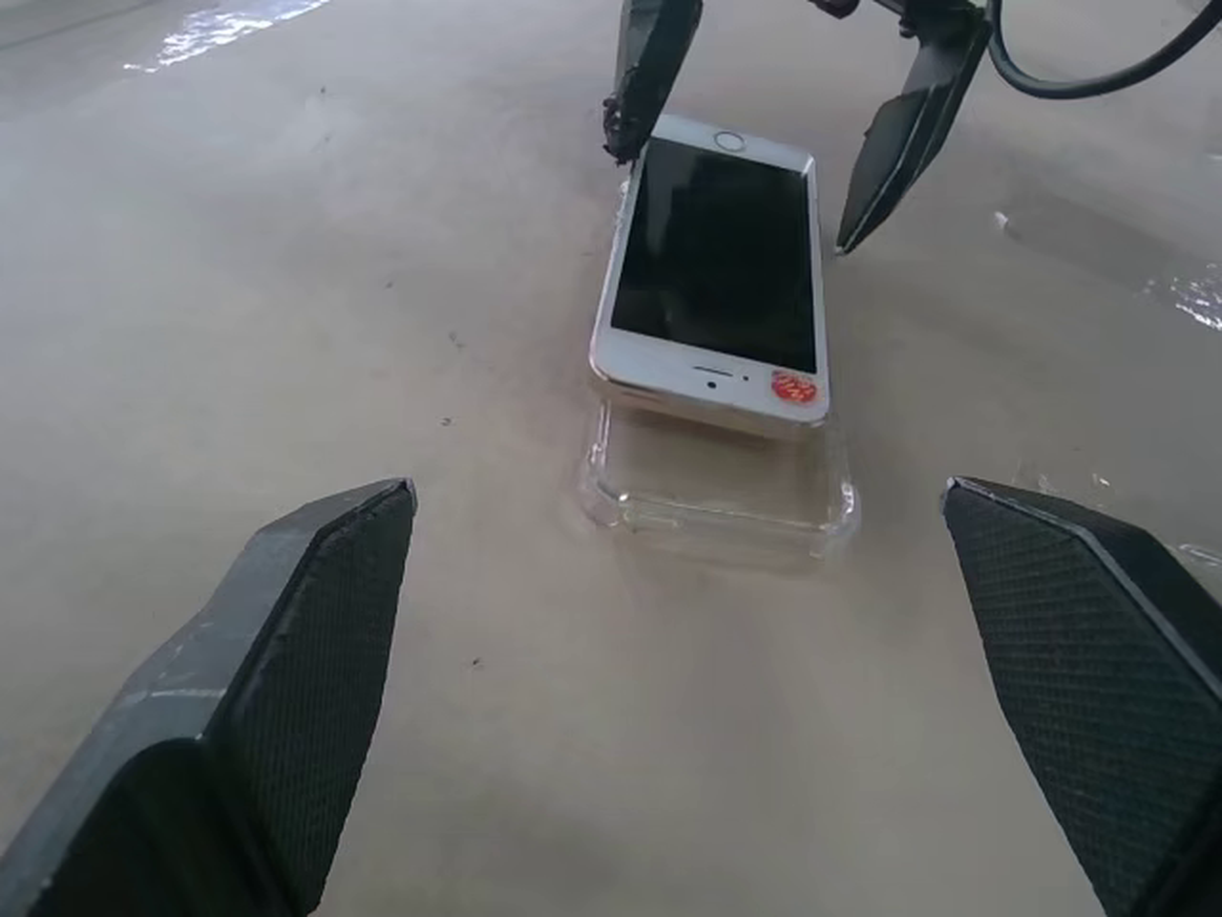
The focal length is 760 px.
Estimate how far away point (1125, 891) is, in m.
0.07
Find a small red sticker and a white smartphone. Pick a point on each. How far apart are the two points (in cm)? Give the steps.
Small red sticker: at (791, 386), depth ≈ 17.2 cm
White smartphone: at (711, 335), depth ≈ 17.7 cm
Offset in the image plane ≈ 2.2 cm
Depth offset = 17.7 - 17.2 = 0.5 cm
Straight-line distance = √(offset in the image plane² + depth offset²) = √(2.2² + 0.5²) = 2.3 cm
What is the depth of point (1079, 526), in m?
0.07
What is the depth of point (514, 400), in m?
0.17
